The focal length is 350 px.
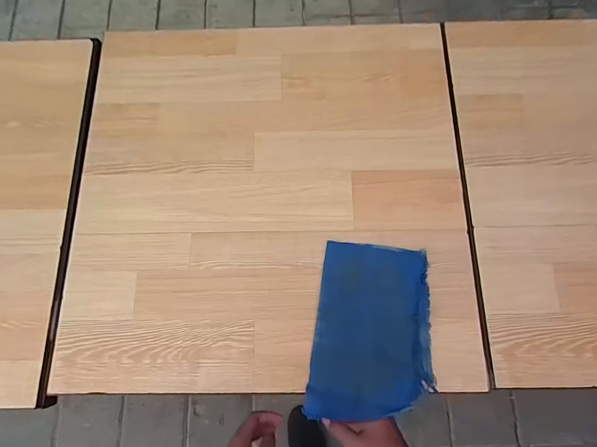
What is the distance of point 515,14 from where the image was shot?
157.8cm

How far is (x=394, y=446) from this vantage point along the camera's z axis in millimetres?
471

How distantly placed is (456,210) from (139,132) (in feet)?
1.703

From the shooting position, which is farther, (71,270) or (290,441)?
(290,441)

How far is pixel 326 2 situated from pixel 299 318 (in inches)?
61.59

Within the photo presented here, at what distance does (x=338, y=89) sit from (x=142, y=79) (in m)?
0.335

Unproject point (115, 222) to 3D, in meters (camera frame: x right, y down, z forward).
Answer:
(-0.278, -0.001, 0.535)

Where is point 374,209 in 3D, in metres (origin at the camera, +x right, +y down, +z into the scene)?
(0.118, -0.022, 0.545)

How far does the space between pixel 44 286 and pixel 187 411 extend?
32.76 inches

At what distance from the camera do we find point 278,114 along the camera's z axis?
587mm

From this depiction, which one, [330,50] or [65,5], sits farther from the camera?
[65,5]

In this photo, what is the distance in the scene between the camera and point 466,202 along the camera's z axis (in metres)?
0.539

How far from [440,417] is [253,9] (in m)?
1.770

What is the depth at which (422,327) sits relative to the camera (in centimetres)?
48.0

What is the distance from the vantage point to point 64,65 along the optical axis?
92.0 centimetres

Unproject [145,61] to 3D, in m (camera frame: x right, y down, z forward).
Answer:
(-0.264, -0.280, 0.607)

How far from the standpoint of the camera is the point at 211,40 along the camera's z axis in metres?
0.615

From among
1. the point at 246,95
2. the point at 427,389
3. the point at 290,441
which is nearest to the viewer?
the point at 427,389

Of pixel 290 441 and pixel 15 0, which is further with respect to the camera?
pixel 15 0

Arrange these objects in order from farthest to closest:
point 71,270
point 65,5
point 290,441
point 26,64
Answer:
1. point 65,5
2. point 290,441
3. point 26,64
4. point 71,270

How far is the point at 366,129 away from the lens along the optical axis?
58.8cm

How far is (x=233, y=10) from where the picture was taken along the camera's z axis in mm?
1571

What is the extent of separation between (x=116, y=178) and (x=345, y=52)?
439mm
